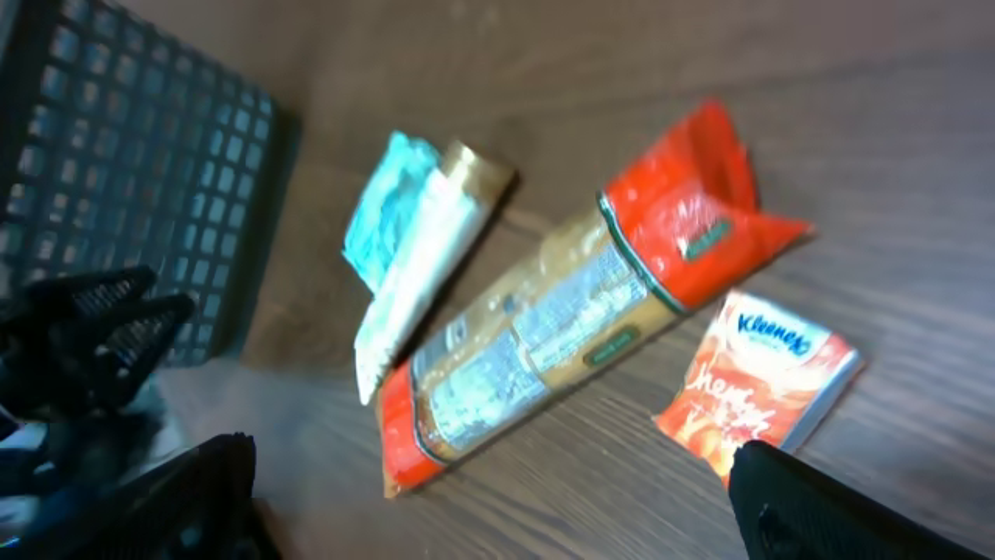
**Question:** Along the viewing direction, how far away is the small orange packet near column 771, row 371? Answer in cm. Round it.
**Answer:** Roughly 20 cm

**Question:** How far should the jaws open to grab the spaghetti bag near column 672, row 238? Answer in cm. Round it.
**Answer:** Roughly 8 cm

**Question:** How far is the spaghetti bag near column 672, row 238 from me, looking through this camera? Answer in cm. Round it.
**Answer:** Roughly 23 cm

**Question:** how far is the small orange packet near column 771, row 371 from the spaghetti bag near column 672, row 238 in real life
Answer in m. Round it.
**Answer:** Roughly 0.07 m

